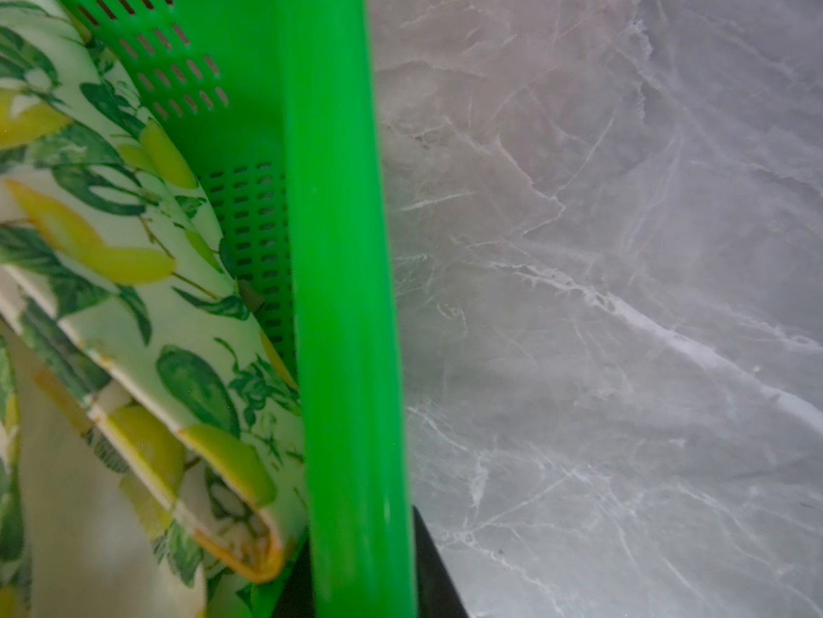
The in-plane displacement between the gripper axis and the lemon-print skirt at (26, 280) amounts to 6.5 centimeters left and 6.2 centimeters up.
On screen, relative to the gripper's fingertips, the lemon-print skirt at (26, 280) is higher.
